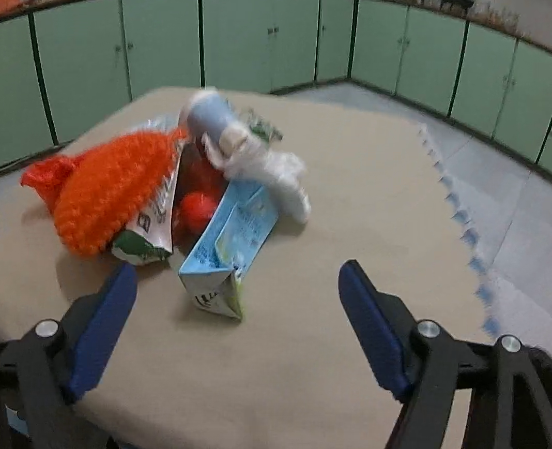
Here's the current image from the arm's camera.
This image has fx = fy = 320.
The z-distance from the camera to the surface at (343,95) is 83.4 inches.
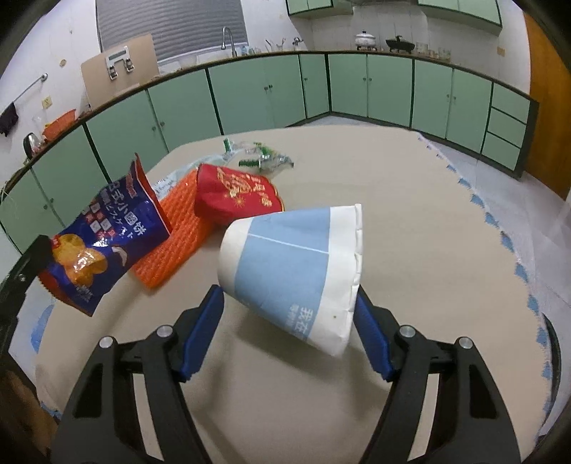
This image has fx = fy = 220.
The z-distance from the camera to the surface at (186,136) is 49.5 inches.
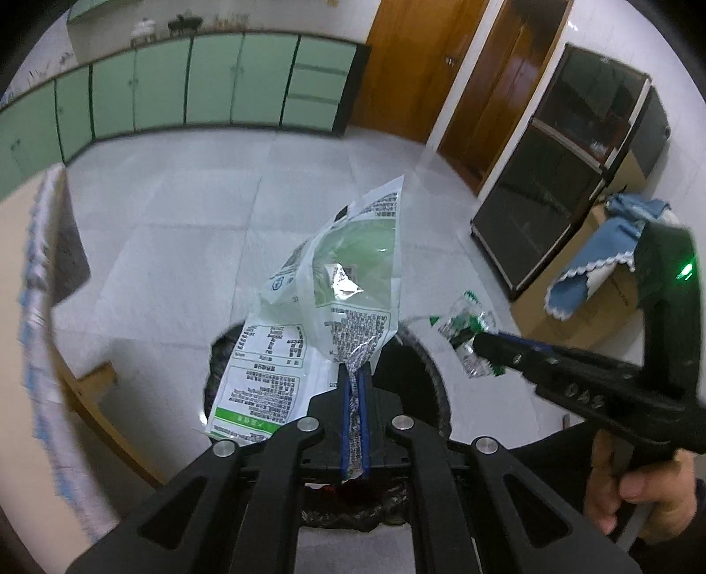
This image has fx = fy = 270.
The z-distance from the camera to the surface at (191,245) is 30.9 inches.
